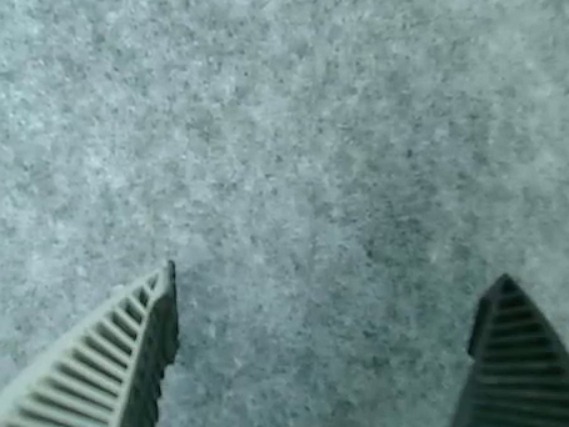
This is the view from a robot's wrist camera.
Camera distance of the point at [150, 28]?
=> 132 millimeters
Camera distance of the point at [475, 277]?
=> 155 millimeters
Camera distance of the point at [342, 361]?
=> 148 millimeters
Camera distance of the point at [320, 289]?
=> 145 millimeters
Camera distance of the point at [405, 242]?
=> 150 millimeters
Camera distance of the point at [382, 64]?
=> 146 millimeters
